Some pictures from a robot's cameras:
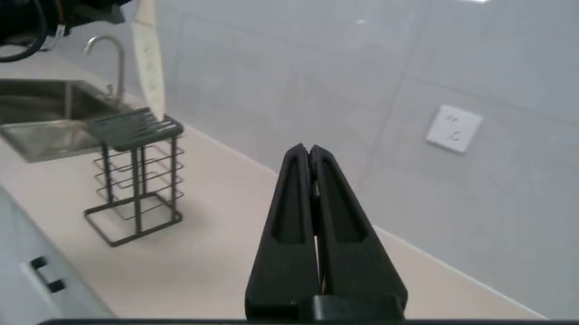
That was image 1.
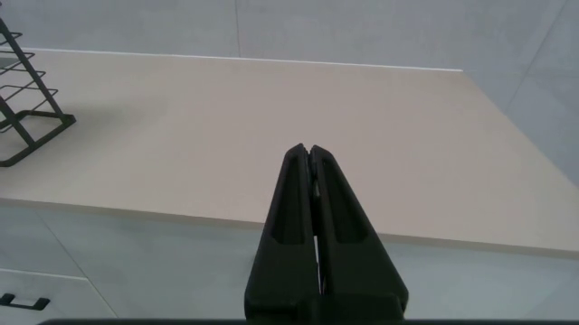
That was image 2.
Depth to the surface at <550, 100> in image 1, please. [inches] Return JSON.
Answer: {"result_in": 22.3}
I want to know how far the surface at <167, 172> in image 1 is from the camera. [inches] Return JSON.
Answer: {"result_in": 28.8}
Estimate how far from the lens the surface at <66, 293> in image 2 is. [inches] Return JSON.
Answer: {"result_in": 26.1}
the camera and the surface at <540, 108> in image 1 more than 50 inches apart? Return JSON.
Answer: {"result": false}
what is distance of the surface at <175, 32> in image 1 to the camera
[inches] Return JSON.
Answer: {"result_in": 44.0}
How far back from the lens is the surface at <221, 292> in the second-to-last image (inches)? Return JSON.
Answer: {"result_in": 18.7}
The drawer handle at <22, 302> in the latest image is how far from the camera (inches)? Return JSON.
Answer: {"result_in": 28.1}
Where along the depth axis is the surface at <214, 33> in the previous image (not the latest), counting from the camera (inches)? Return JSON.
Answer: {"result_in": 39.8}
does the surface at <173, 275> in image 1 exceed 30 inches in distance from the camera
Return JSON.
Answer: {"result": false}
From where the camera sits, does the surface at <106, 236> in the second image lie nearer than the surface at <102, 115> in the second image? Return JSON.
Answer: {"result": true}
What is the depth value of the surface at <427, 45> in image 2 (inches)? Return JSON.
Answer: {"result_in": 31.2}
